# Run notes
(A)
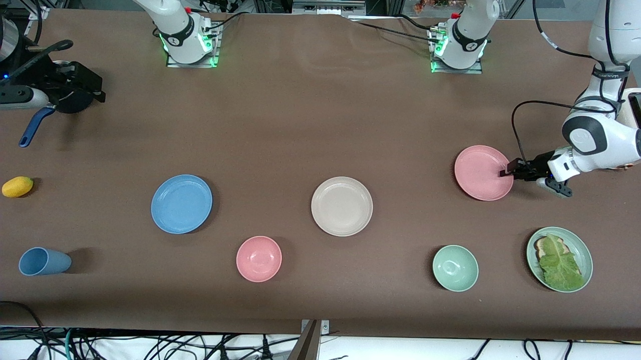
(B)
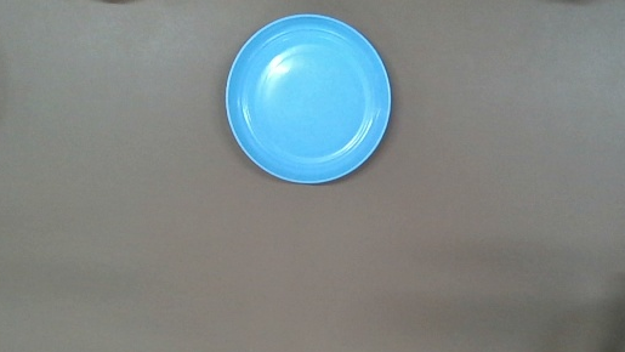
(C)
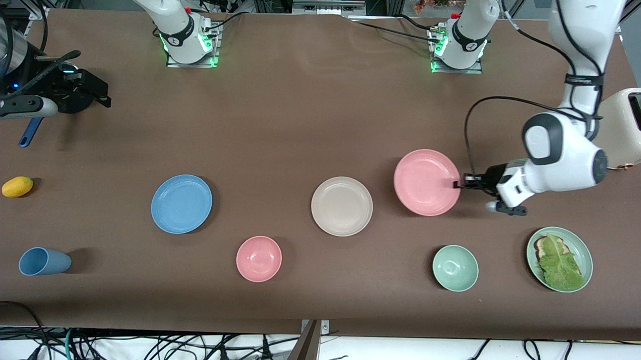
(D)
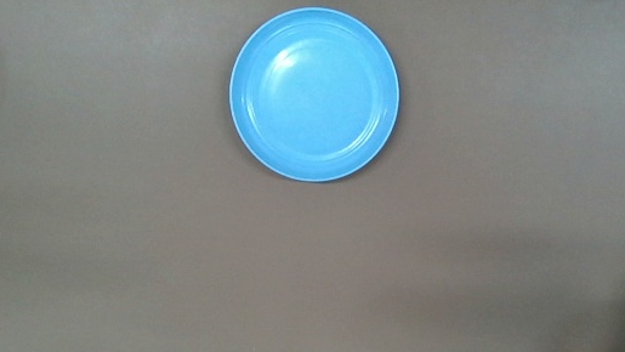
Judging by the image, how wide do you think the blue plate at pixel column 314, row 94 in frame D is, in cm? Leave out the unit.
20.1
